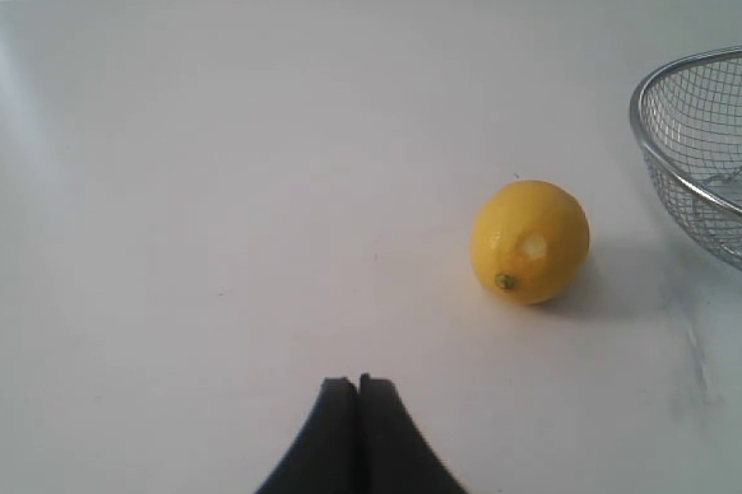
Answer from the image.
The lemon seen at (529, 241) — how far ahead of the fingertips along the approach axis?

169 mm.

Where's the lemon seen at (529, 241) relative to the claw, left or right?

Right.

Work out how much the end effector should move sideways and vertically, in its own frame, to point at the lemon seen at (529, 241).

81 mm right, 21 mm down.

